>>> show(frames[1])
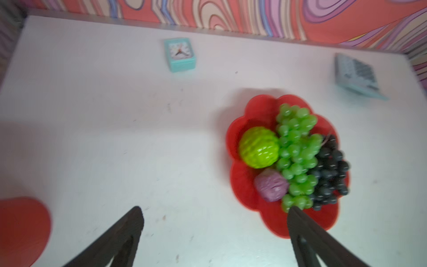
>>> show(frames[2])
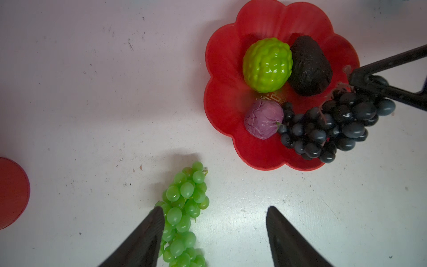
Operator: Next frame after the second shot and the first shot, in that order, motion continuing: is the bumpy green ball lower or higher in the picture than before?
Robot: lower
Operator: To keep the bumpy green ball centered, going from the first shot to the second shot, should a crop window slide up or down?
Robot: up
